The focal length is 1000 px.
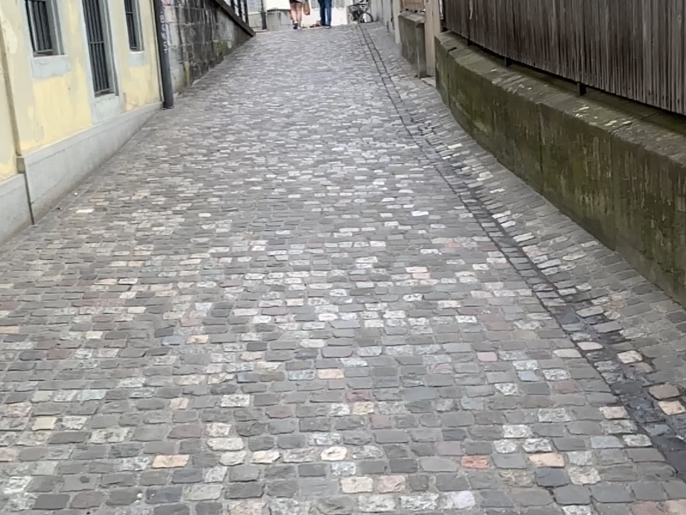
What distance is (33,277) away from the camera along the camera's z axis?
194 inches

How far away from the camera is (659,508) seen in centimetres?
269

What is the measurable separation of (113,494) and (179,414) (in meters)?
0.53

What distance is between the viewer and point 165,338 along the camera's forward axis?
4043 millimetres

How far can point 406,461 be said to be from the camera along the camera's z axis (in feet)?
9.83

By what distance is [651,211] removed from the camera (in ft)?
13.9

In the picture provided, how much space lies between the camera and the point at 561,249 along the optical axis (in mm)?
5053

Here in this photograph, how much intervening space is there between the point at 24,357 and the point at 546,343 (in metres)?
2.02

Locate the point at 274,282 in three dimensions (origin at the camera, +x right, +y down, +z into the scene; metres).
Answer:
(-0.33, 0.12, 4.74)

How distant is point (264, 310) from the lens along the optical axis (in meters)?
4.34

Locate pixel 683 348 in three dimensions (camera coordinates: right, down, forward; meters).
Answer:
(1.22, 0.32, 3.66)

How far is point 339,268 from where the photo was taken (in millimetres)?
4926

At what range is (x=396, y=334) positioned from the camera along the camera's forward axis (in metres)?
4.02

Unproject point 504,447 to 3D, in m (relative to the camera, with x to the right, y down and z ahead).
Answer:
(0.48, 0.57, 3.06)
